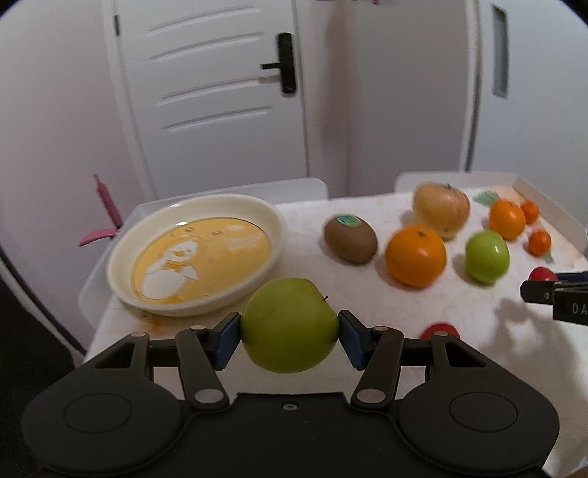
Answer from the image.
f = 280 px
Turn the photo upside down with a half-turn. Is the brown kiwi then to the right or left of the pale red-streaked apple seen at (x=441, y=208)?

right

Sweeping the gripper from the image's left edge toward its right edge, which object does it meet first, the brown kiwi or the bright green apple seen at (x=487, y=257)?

the brown kiwi

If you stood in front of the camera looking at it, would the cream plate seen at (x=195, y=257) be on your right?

yes

